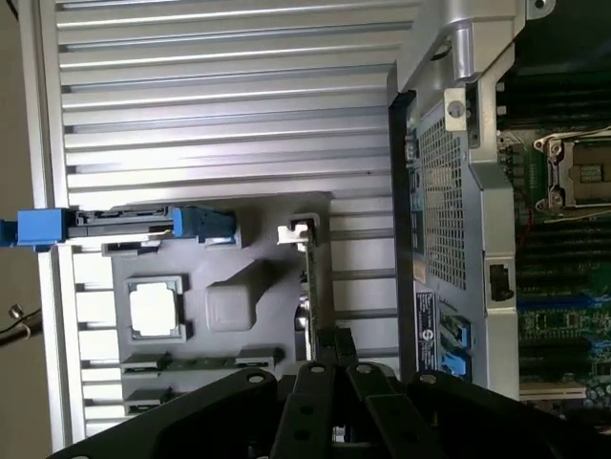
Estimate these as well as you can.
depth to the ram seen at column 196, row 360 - 36.8 cm
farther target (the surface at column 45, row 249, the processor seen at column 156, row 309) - the processor seen at column 156, row 309
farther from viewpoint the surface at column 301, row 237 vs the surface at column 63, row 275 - the surface at column 63, row 275
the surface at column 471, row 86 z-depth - 21.1 cm
